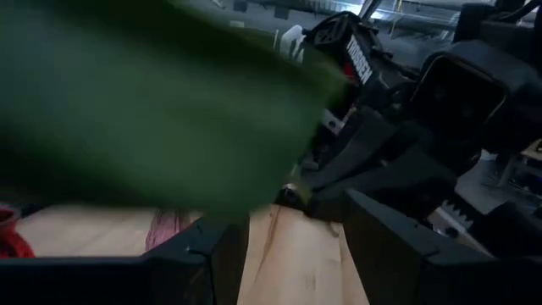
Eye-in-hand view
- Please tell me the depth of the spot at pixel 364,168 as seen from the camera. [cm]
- 16.4 cm
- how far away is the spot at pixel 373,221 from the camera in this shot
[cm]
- 7.9 cm
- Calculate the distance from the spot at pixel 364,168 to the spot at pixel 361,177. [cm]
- 1.2 cm
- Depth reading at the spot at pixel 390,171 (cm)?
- 15.7 cm
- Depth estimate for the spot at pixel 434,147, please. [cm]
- 17.1 cm
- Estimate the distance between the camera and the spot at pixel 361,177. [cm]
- 15.4 cm
